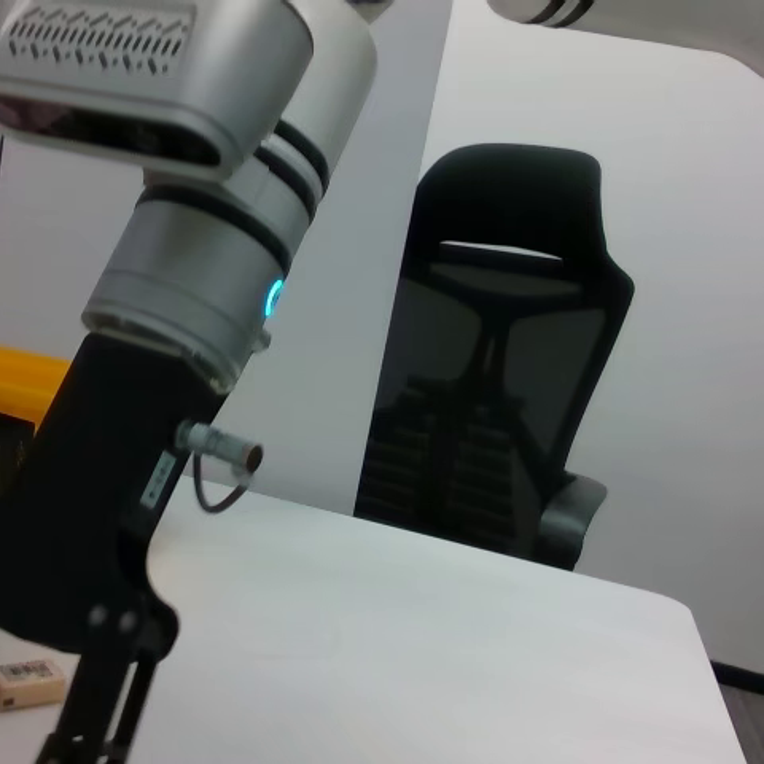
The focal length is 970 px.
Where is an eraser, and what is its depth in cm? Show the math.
Position in the image: (11, 685)
Edge pixels: (21, 662), (27, 707)
Size in pixels = √((27 − 21)² + (707 − 662)²) = 45 px
Actual size ≈ 2.1 cm
Depth = focal length × actual size ÷ size in pixels = 970 × 2.1 ÷ 45 = 45.3 cm
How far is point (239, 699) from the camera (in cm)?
48.2
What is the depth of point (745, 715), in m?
2.349
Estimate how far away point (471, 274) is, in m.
1.823
